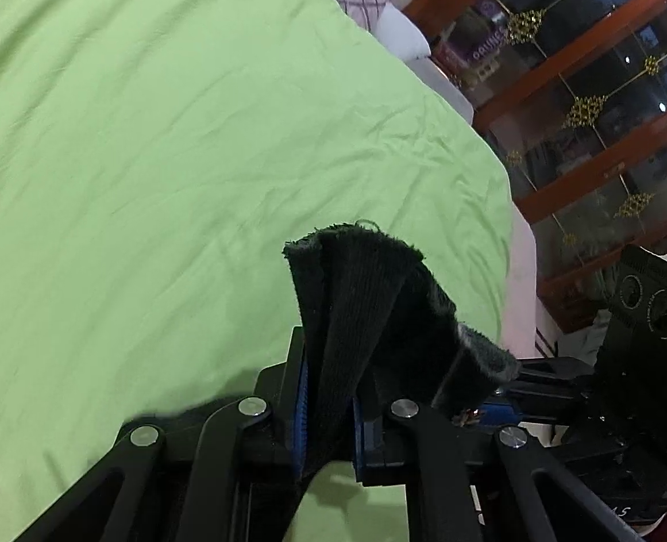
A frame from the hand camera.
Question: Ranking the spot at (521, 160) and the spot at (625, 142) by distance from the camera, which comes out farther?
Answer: The spot at (521, 160), by depth.

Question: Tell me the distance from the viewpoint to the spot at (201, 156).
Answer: Depth: 27 cm.

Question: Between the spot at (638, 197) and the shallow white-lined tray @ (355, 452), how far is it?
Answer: The camera can't see the shallow white-lined tray from here.

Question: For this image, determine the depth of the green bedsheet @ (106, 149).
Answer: About 21 cm.

